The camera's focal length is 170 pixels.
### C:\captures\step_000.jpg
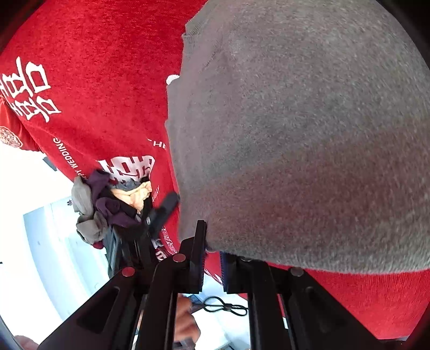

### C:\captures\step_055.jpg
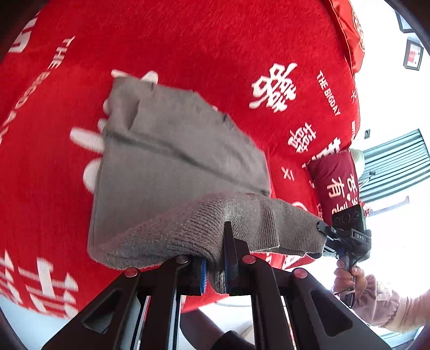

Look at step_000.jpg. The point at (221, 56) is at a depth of 11.1 cm.
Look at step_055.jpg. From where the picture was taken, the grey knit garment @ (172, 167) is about 27.9 cm away.
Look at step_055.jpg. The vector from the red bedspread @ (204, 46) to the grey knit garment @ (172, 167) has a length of 30.2 cm.
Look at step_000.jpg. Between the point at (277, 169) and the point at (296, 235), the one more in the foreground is the point at (296, 235).
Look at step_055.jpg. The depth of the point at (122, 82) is 24.6 cm.
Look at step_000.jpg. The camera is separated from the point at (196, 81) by 16.0 cm.
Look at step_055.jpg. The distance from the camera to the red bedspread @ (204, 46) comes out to 29.9 cm.
